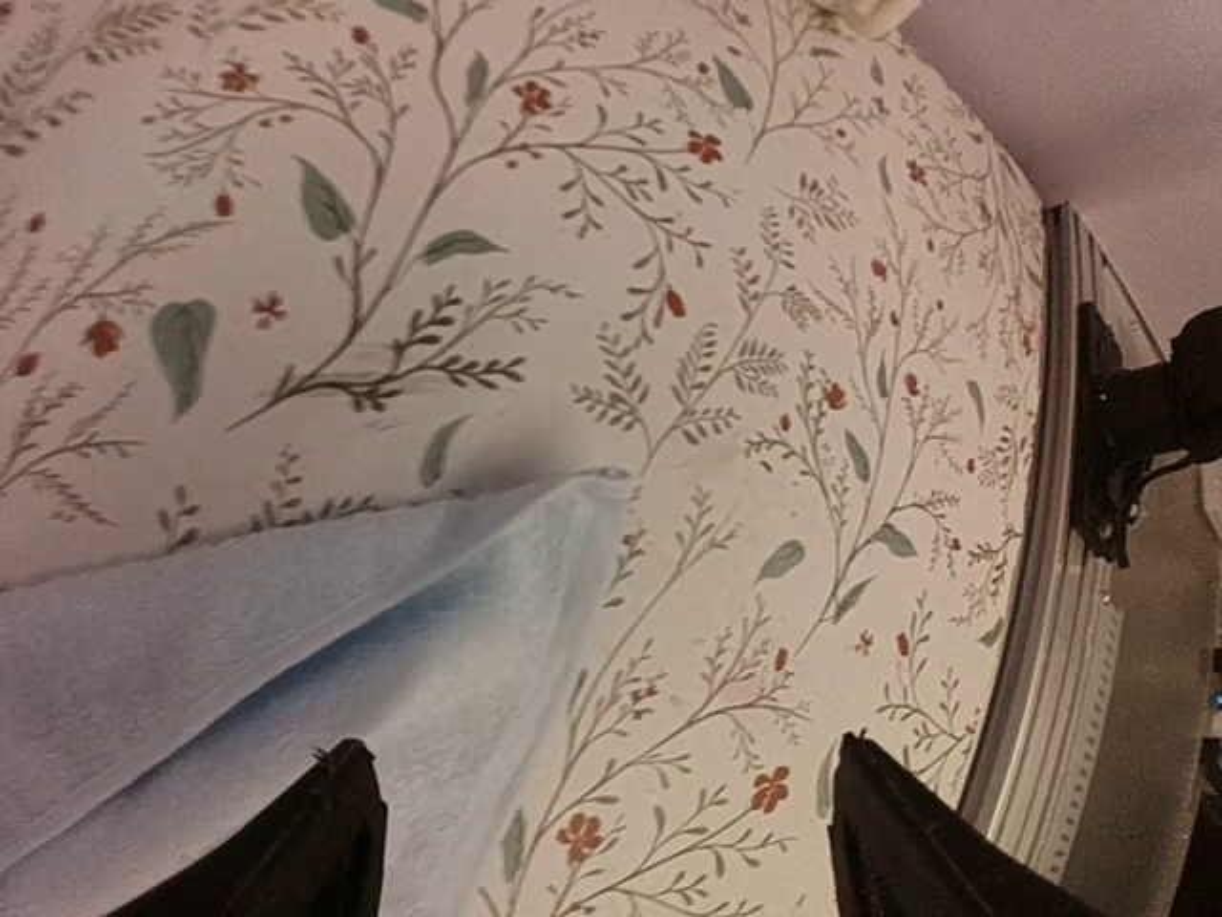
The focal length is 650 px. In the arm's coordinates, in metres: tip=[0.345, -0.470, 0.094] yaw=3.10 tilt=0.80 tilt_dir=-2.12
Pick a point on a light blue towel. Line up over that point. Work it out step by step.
Light blue towel: at (176, 686)
Where the gripper would land: (470, 702)
Error right in the picture ≈ -0.079 m
Error up in the picture ≈ 0.002 m
Picture right, in the arm's axes = (cos(yaw), sin(yaw)) = (cos(3.10), sin(3.10)) = (-0.999, 0.042)
Picture up, in the arm's axes = (-sin(yaw), cos(yaw)) = (-0.042, -0.999)
Move = error right * picture right + error up * picture up = -0.079 * (-0.999, 0.042) + 0.002 * (-0.042, -0.999) = (0.079, -0.005) m
New position = tip + move = (0.345, -0.470) + (0.079, -0.005) = (0.424, -0.475) m
Distance to move = sqrt(0.079^2 + (-0.005)^2) = 0.079 m
Lined up to begin with (within 0.02 m)? 0.079 >= 0.02, so no
